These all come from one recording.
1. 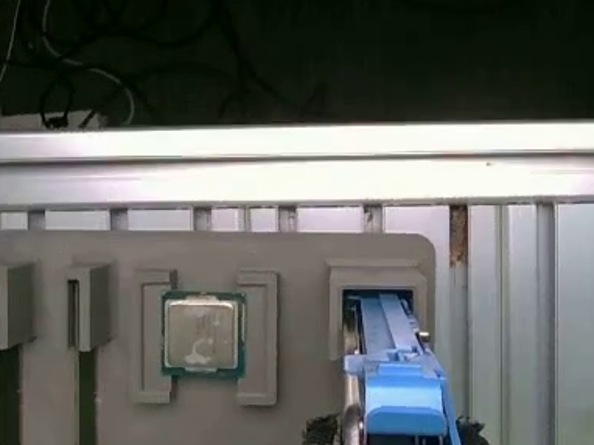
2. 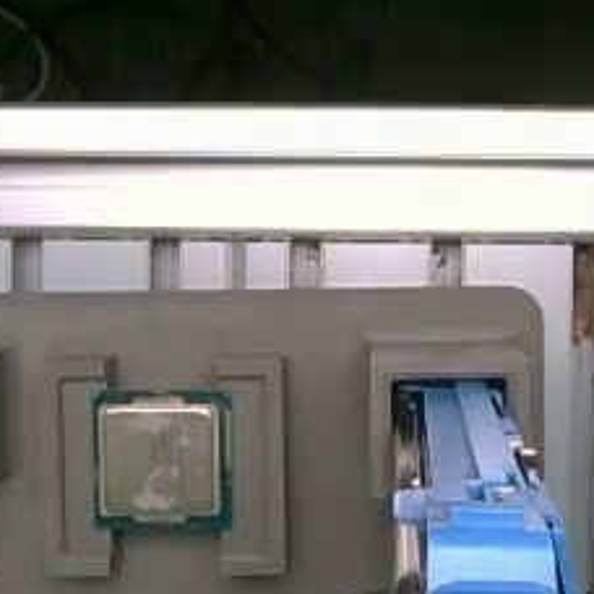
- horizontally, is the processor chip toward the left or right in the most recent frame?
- left
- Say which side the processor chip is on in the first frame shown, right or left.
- left
